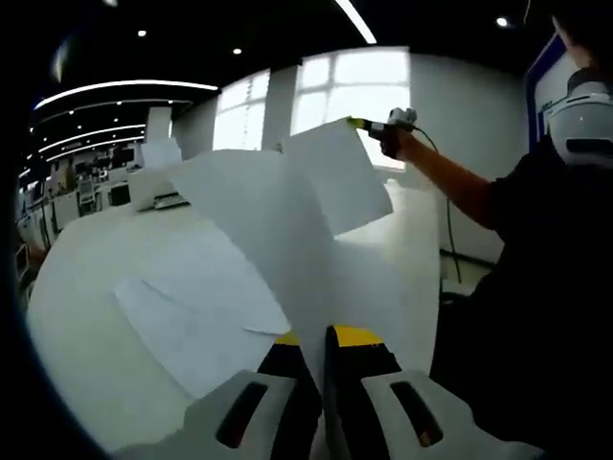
Measured from the camera, is the spot at <459, 143> farther than the spot at <226, 138>?
A) Yes B) No
-> B
Q: distance between the spot at <421, 356> and the spot at <396, 340>?
A) 0.2 feet B) 0.1 feet
-> B
Find the distance between the spot at <392, 315> and the camera.
A) 1.1 feet B) 0.7 feet
-> B
What's the camera depth reading for the spot at <396, 340>?
A) 0.6 feet B) 1.1 feet
-> A
For this photo, is the spot at <256, 124> or the spot at <416, 185> closer to the camera?
A) the spot at <256, 124> B) the spot at <416, 185>
-> B
I want to know how far the spot at <226, 138> is from the spot at <256, 124>.
A) 3.3 feet B) 4.7 feet C) 6.7 feet
-> A
How much distance separates the camera from the spot at <421, 356>?
A) 0.2 feet B) 0.3 feet C) 0.5 feet D) 0.7 feet
-> C
